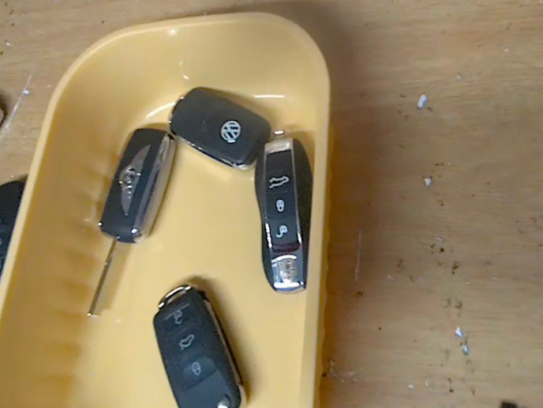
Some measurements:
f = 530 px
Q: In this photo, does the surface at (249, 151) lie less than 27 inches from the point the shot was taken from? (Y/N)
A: Y
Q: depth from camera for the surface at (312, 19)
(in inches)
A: About 13.5 inches from the camera.
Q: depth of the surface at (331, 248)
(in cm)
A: Maybe 29.4 centimeters.
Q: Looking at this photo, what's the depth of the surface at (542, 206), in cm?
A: Depth: 26.8 centimeters.
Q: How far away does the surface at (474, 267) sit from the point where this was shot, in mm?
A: Somewhere near 270 millimeters.
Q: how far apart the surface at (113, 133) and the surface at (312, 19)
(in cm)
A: Around 15.0 centimeters.
